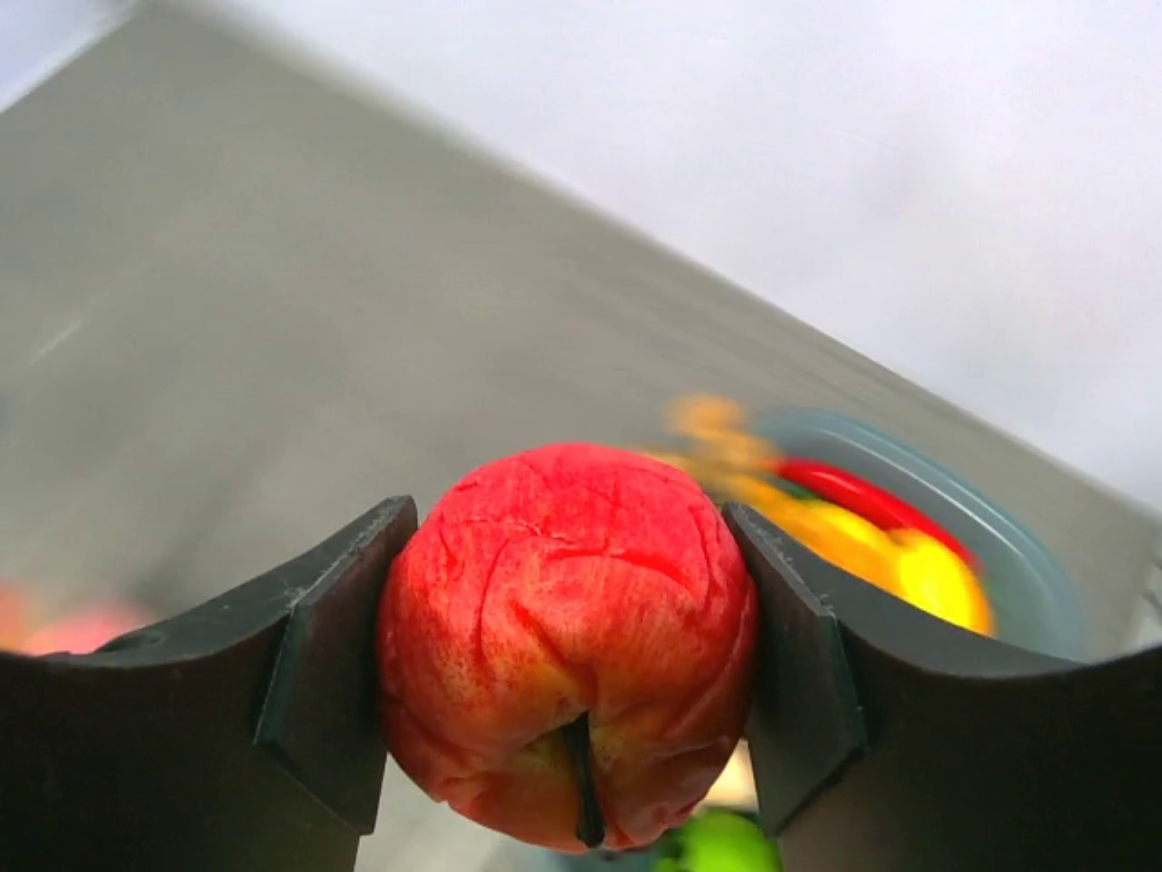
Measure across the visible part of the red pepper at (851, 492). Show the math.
Real size ≈ 13.6 cm
Edge pixels: (784, 460), (968, 550)
Size in pixels = √((968 − 784)² + (550 − 460)²) = 205 px
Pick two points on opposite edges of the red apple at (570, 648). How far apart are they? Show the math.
Real size ≈ 5.8 cm
Edge pixels: (378, 648), (754, 648)
Size in pixels = 754 − 378 = 376 px
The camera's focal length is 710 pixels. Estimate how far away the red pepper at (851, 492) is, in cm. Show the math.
Distance from the camera = focal length × real size / size in pixels = 710 × 13.6 / 205 = 47.1 cm
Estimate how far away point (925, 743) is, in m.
0.062
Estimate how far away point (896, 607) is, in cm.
9.0
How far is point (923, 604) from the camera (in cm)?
42.5
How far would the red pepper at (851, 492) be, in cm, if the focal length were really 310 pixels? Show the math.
Distance from the camera = focal length × real size / size in pixels = 310 × 13.6 / 205 = 20.6 cm
